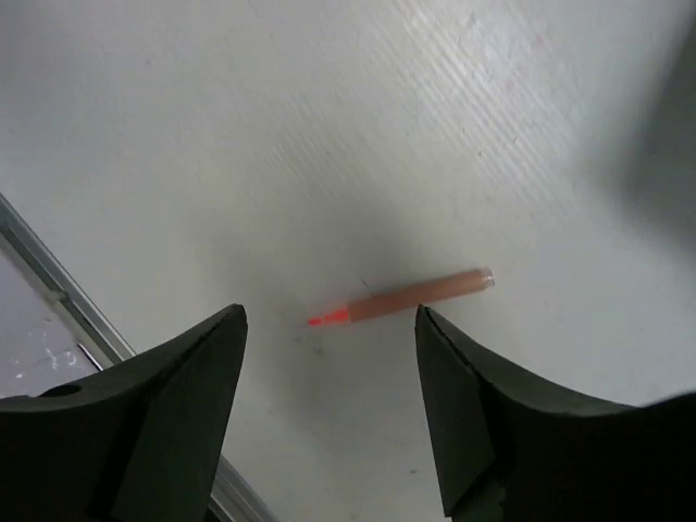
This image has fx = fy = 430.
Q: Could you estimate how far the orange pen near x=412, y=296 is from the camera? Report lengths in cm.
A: That's 23.8 centimetres.
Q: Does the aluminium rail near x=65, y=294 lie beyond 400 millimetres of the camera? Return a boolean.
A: False
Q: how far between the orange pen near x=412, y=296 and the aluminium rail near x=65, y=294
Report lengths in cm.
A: Just about 22.9 centimetres.
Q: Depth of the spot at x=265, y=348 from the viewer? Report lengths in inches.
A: 10.5 inches, roughly.
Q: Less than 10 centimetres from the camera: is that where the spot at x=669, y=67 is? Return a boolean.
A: False
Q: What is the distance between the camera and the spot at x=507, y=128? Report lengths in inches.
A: About 8.4 inches.
